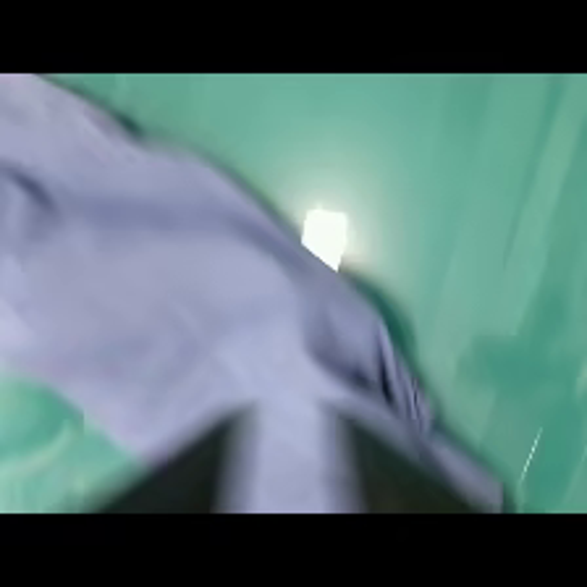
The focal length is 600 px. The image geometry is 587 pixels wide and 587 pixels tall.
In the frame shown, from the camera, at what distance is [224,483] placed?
0.116 meters

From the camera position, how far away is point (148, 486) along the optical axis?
0.364 ft

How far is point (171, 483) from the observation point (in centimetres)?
11.4

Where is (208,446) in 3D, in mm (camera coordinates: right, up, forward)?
(-10, -26, 131)

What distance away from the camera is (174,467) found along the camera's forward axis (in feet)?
0.397

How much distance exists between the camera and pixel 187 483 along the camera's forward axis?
0.114 meters

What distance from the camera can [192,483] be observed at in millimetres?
114

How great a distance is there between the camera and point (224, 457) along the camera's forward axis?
128mm

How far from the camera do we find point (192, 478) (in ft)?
0.381

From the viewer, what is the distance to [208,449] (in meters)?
0.133
